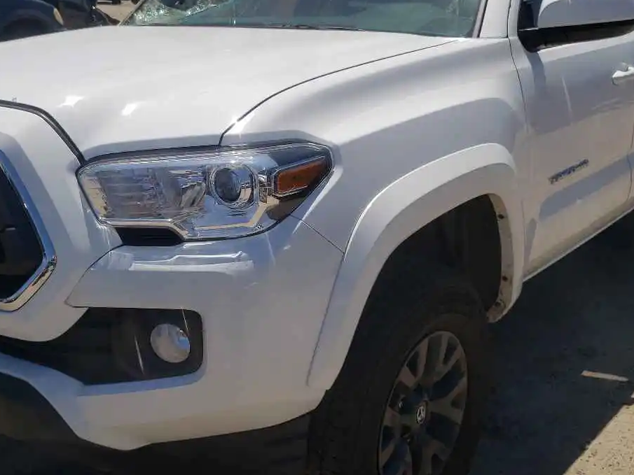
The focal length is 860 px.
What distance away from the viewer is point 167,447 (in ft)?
6.72

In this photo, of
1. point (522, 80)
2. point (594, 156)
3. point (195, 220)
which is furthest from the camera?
point (594, 156)

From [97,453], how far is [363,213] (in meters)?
0.86

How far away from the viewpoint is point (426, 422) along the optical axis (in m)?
2.62

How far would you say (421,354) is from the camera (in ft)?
8.20

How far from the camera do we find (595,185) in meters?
3.55

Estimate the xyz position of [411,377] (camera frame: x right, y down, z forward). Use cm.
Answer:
(26, 39, 249)

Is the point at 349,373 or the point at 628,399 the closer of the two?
the point at 349,373

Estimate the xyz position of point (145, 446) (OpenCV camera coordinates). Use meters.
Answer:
(-0.41, 0.49, 2.05)

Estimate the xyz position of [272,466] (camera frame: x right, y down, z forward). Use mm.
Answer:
(-108, 545, 2102)

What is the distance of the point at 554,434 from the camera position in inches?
134

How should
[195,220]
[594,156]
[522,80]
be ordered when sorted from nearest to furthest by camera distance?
[195,220] < [522,80] < [594,156]

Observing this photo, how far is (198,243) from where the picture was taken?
196 cm

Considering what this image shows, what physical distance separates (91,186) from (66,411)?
52cm

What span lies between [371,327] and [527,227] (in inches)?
38.3

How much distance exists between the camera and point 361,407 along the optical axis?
87.1 inches

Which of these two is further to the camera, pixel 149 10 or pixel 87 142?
pixel 149 10

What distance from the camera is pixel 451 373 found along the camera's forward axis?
2687 mm

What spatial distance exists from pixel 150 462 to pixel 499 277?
1.43m

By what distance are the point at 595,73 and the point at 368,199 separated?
1.67 meters

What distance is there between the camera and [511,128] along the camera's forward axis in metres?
2.82

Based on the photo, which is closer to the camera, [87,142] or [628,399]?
[87,142]

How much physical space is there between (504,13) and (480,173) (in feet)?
2.42
